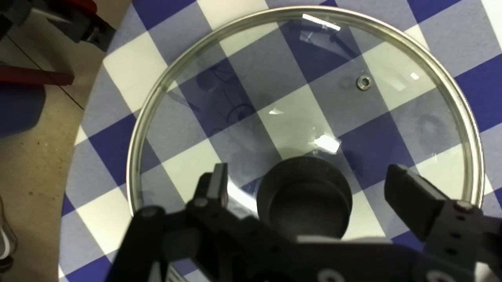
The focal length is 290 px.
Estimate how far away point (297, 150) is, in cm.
20.4
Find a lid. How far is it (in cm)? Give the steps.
Location: (307, 81)
Edges: (147, 98), (479, 140)
Size in pixels = sqrt((479 - 147)^2 + (140 - 98)^2) = 335 px
Actual size: about 22.3 cm
Depth = focal length * actual size / size in pixels = 290 * 22.3 / 335 = 19.3 cm
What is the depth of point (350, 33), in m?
0.19
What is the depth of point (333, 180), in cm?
16.0
